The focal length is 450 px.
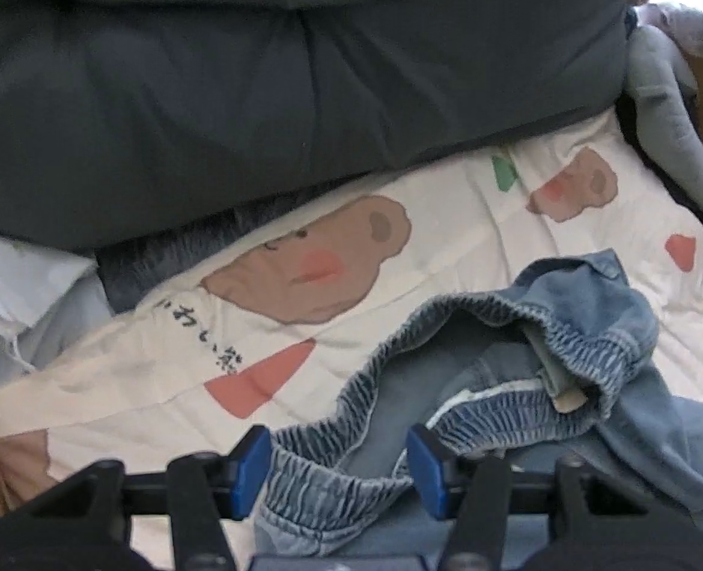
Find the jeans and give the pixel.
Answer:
(611, 387)

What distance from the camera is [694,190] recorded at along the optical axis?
437 millimetres

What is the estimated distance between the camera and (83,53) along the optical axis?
20.0 centimetres

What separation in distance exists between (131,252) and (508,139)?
387mm

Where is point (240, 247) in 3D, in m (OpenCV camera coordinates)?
(-0.089, -0.031, 0.351)

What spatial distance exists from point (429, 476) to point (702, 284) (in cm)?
52.9

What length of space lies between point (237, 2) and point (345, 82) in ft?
0.352

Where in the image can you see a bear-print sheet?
(317,280)

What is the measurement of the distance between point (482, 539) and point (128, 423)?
0.254m

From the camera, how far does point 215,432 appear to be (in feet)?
0.872

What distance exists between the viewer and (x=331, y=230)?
0.370m

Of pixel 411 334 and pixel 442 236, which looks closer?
pixel 411 334

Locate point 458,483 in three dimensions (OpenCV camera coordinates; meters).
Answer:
(0.023, 0.041, 0.085)

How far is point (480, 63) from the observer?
34.7 cm

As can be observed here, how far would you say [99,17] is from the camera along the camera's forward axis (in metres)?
0.196

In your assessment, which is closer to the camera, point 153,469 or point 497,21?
point 153,469

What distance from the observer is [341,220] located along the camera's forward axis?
1.240 ft

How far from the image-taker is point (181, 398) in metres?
0.271
